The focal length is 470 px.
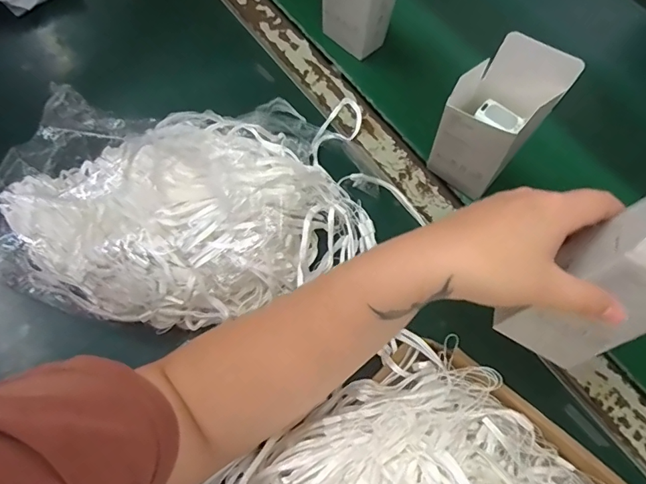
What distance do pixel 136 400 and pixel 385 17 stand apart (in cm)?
43.9

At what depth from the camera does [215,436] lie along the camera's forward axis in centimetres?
30.4

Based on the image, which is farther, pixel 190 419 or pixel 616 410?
pixel 616 410

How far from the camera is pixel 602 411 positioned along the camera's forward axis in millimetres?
375

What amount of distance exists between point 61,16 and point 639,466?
0.745 meters

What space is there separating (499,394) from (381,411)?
89mm

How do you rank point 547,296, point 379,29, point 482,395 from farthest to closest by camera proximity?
point 379,29 → point 482,395 → point 547,296

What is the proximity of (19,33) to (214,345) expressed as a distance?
1.688 ft

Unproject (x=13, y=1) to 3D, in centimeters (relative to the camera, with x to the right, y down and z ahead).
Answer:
(-35.1, -27.3, 52.2)

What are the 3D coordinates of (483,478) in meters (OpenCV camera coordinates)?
(0.111, 0.163, 0.323)

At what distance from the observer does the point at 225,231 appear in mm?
352

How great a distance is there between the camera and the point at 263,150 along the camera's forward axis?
0.405m

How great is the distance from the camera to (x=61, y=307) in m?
0.396

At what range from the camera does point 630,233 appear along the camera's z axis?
24.7cm

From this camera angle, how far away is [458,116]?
1.279 feet

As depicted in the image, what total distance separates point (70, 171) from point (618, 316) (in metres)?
0.448

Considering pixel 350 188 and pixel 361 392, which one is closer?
pixel 361 392

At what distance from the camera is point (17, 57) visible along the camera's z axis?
0.605 metres

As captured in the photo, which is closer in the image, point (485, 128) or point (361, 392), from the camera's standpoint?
point (361, 392)

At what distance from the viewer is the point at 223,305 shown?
0.371m

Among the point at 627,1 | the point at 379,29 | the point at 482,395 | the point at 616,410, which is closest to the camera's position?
the point at 482,395

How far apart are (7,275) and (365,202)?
0.329 metres

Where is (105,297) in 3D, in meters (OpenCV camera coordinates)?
(-0.178, 0.046, 0.379)
